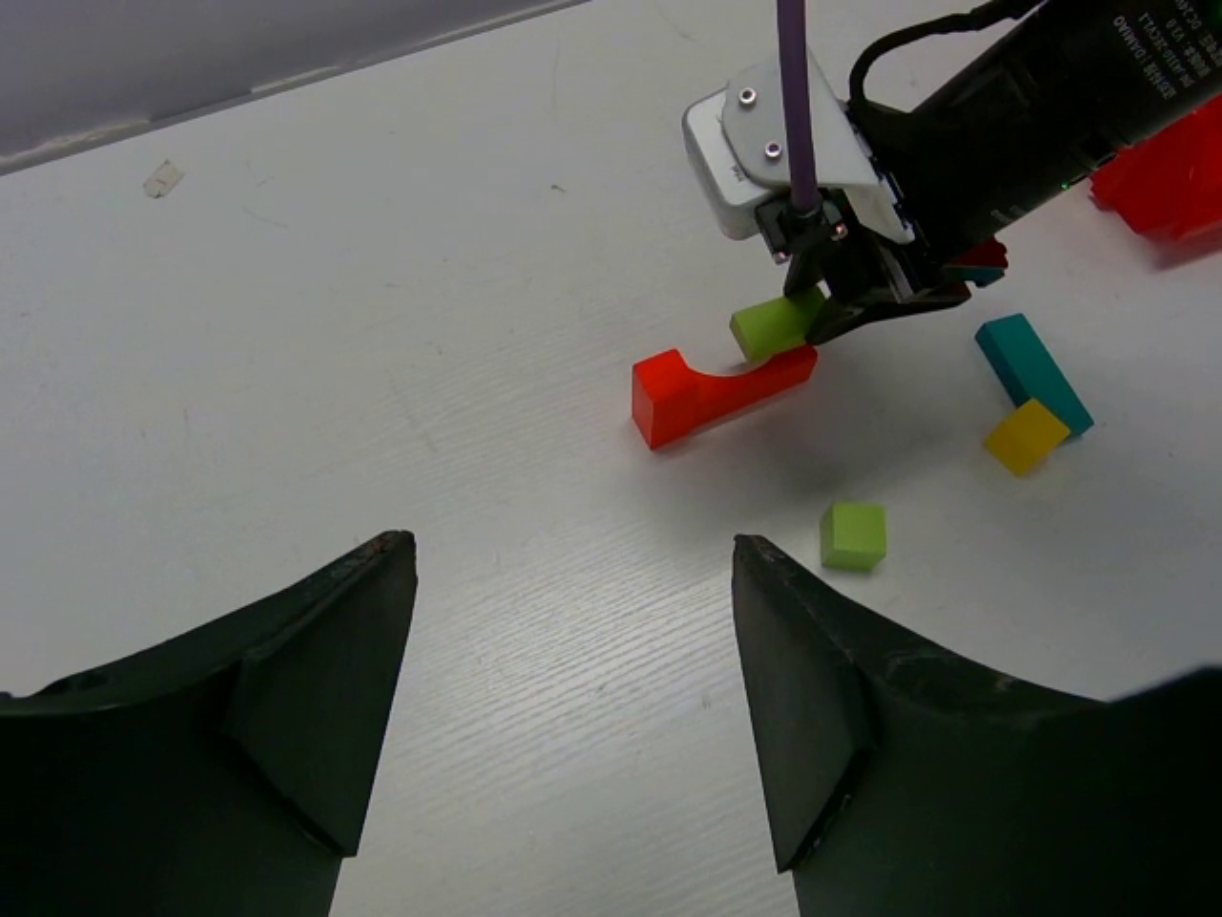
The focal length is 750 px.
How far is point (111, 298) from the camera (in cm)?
45.9
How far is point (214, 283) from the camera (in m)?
0.46
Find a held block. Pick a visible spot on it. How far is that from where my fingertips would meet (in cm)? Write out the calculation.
Where the fingertips would meet: pixel (569, 550), depth ≈ 14.9 cm
Held block: pixel (774, 323), depth ≈ 38.0 cm
Forward = object depth − fingertip depth = 38.0 − 14.9 = 23.1 cm
Right of the fingertips ≈ 9.5 cm
Down from the fingertips ≈ -8.9 cm
Straight-line distance = √(forward² + right² + down²) = √(23.1² + 9.5² + (-8.9)²) = 26.5 cm
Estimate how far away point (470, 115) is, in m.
0.52
